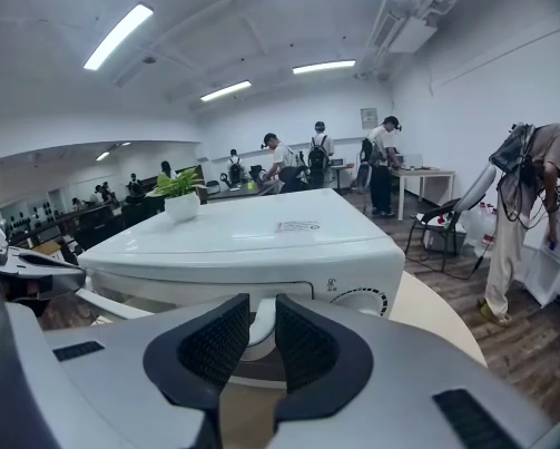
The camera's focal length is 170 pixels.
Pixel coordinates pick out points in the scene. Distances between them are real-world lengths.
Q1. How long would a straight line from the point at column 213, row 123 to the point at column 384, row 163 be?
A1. 4424 millimetres.

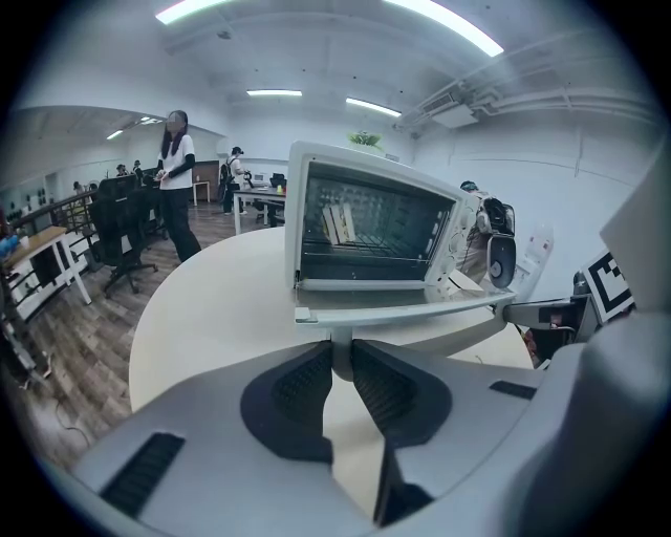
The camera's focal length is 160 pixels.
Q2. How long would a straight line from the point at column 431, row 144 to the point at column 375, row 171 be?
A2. 4827 millimetres.

